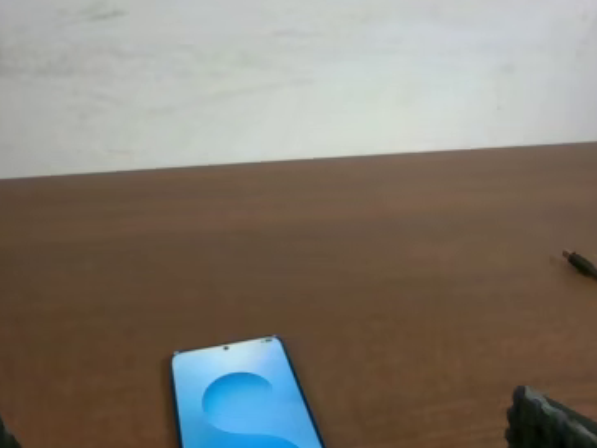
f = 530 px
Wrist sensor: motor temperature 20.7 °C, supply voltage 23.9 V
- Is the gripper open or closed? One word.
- Open
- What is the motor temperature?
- The motor temperature is 20.7 °C.
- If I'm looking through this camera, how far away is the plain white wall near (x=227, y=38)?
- approx. 55.8 cm
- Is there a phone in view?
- Yes, there is.
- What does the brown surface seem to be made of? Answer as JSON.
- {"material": "wood"}
